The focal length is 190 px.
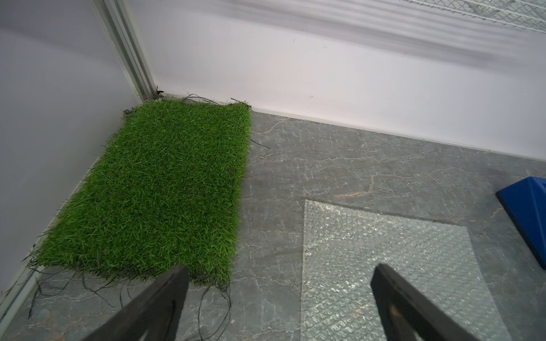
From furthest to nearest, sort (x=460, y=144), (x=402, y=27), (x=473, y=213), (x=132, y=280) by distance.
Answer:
(x=460, y=144) → (x=473, y=213) → (x=402, y=27) → (x=132, y=280)

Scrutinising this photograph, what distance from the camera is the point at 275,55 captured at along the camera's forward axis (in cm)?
39.7

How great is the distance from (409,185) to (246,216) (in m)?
0.347

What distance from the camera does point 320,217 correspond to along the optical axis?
334 mm

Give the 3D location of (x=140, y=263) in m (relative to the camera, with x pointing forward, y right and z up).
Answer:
(0.241, -0.168, -0.113)

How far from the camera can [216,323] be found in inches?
9.38

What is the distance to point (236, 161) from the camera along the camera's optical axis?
34.6 centimetres

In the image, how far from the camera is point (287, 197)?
354 mm

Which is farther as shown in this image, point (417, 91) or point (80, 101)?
point (417, 91)

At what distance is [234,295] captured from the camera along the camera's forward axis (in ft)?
0.845

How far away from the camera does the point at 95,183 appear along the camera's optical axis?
0.950 feet

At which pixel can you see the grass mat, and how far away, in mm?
(153,182), 302 mm

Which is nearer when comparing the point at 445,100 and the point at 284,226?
the point at 284,226

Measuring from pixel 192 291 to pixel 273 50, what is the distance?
416mm

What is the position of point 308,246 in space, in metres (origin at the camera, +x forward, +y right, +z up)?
(0.307, 0.055, -0.118)

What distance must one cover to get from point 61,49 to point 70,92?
0.056m

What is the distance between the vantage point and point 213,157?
0.346m

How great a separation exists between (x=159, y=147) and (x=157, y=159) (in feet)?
0.079
